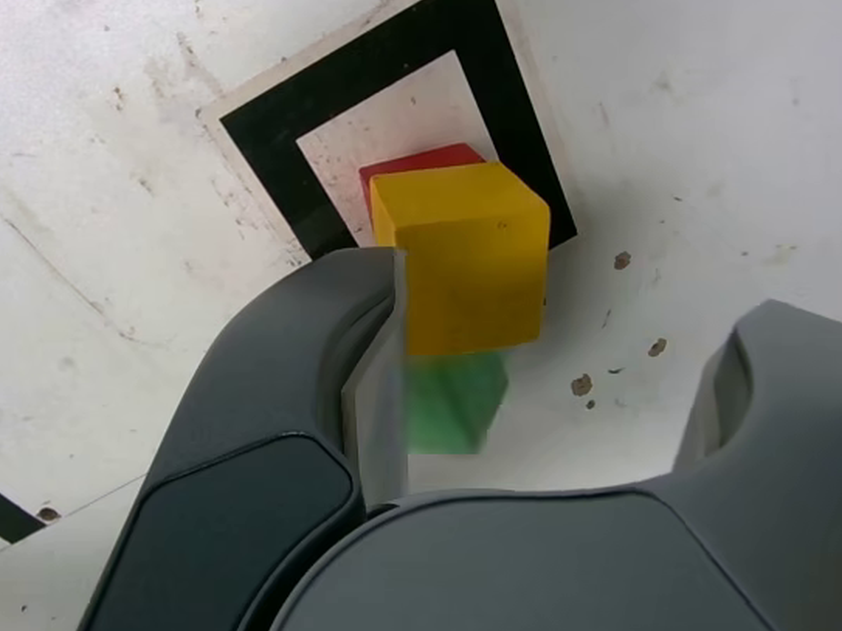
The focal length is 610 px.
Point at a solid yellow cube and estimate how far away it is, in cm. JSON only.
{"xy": [472, 228], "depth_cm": 14.8}
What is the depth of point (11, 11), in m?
0.173
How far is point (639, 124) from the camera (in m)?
0.227
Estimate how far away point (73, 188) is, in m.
0.201
